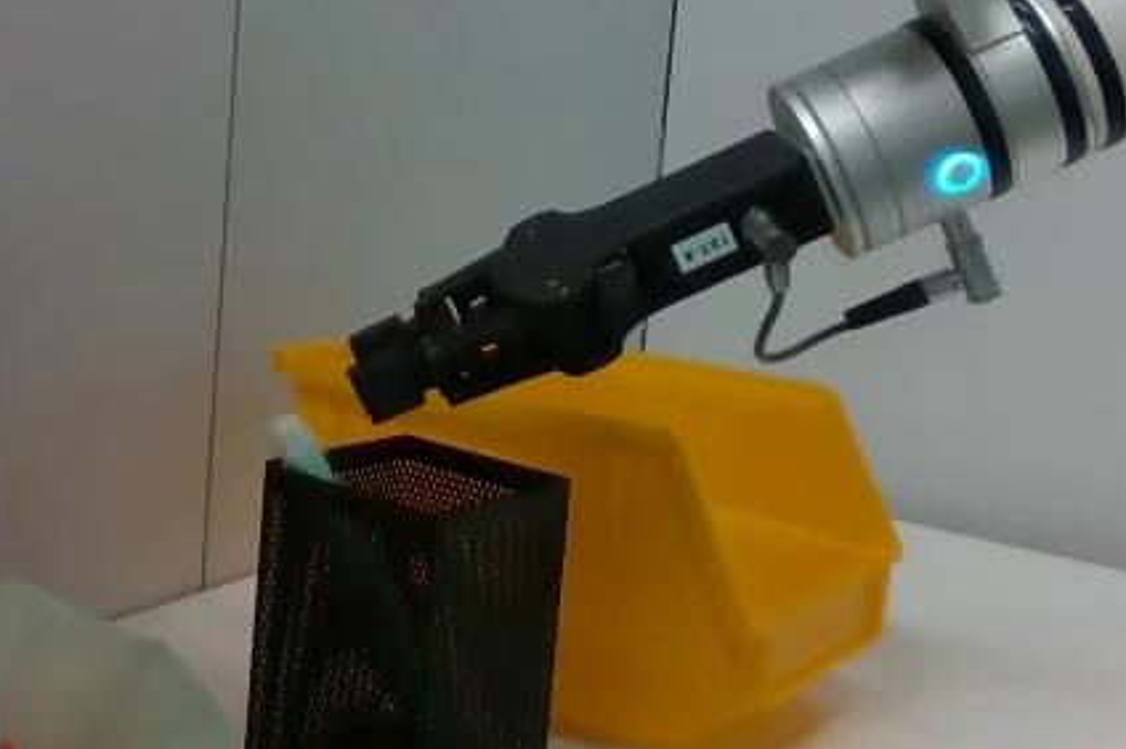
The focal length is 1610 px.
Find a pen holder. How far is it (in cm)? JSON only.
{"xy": [410, 564], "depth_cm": 47.6}
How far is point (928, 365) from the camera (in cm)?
94.7
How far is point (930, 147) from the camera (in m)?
0.475
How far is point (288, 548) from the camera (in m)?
0.505
